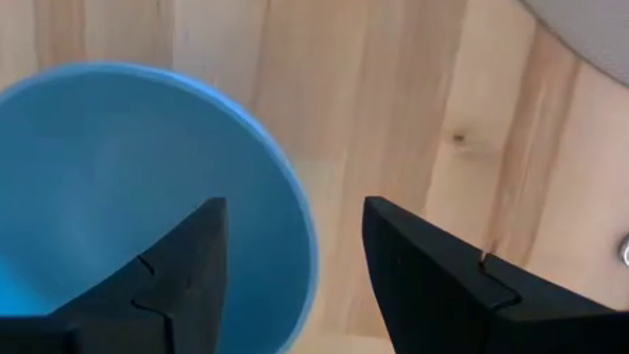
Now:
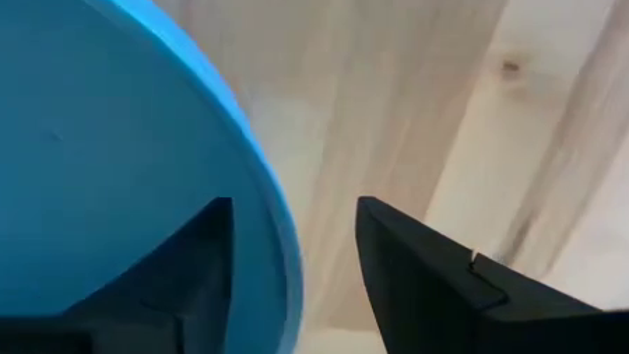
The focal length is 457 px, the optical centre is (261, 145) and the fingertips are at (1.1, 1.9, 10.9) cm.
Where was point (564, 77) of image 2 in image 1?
[495, 142]
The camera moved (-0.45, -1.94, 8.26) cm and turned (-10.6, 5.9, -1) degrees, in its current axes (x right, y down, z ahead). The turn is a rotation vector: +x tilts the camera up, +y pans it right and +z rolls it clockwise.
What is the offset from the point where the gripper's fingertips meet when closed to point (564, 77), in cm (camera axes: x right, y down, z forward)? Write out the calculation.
Match in image 1: (495, 142)
Lens distortion: small
With the camera's turn undone = (495, 142) rotated by (10.6, -5.9, 1) degrees = (442, 62)
Parallax in x = 442 − 564 = -122 px
Pixels from centre = 442 − 261 = 181 px
Depth = (focal length × move right − pixels from centre × move ahead) ÷ parallax = (457 × (-0.45) − 181 × 8.26) ÷ (-122) = (-205.65 − 1495.06) ÷ (-122) = -1700.71 ÷ (-122) = 13.9 cm
Right of the camera = (x − centre x) × depth ÷ focal length = (564 − 261) × 13.9 ÷ 457 = 9.2 cm
Down from the camera = (y − centre y) × depth ÷ focal length = (77 − 145) × 13.9 ÷ 457 = -2.1 cm
Offset = (right, down, depth) − fingertips = (9.2, -2.1, 13.9) − (1.1, 1.9, 10.9) = (8.1, -4.0, 3.0) cm
Between the fingers? no
